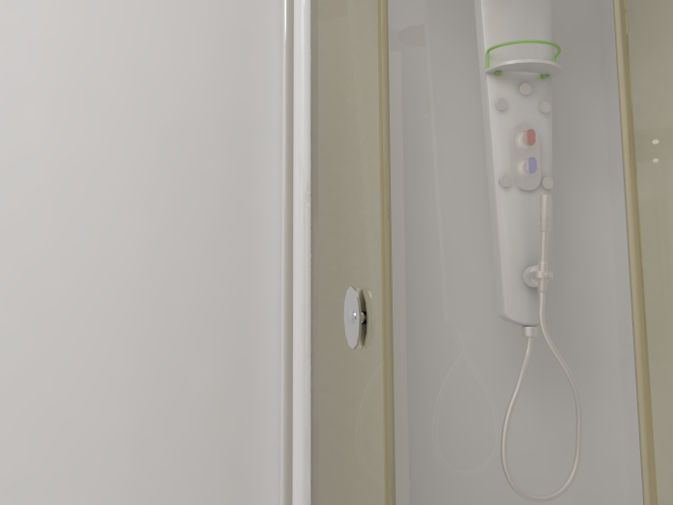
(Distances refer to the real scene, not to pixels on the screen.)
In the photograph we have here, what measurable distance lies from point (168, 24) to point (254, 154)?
14.8 inches

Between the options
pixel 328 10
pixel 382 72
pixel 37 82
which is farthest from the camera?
pixel 37 82

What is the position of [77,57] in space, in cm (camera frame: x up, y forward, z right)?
(46, 196, -61)

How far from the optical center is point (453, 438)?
207 centimetres

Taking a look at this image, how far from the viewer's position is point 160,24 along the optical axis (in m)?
2.02

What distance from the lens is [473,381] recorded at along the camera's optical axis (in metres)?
2.10

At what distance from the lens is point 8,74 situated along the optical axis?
1916 millimetres

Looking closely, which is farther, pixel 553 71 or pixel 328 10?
pixel 553 71

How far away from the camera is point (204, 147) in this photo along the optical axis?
2017mm

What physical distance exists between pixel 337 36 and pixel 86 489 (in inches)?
43.5

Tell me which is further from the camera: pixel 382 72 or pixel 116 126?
pixel 116 126

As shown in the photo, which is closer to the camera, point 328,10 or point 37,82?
point 328,10

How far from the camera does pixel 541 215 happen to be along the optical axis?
1.89m

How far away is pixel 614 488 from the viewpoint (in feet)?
7.09

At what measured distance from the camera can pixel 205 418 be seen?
195 centimetres

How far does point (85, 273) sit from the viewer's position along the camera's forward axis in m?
1.91

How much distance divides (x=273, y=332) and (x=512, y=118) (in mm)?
743

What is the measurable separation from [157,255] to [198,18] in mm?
588

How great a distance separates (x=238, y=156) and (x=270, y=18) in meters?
0.36

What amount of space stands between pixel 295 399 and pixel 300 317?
0.51ft

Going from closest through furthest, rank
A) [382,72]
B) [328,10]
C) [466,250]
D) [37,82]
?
1. [382,72]
2. [328,10]
3. [37,82]
4. [466,250]

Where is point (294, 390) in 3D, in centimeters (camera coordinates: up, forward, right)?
(-26, 165, -8)

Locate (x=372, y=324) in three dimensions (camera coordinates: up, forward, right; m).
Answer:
(-0.12, 1.49, 0.06)
